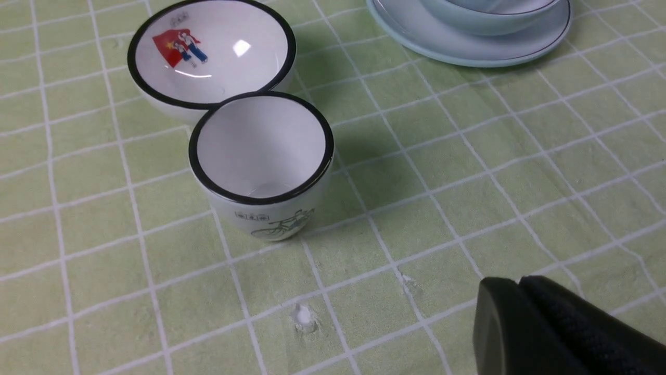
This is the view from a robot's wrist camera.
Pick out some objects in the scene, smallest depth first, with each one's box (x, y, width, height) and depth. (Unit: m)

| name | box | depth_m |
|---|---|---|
| white bowl | [189, 91, 146, 150] | 0.290 |
| white bowl | [420, 0, 140, 36] | 0.351 |
| white bowl | [127, 0, 170, 124] | 0.361 |
| light blue plate | [367, 0, 206, 68] | 0.404 |

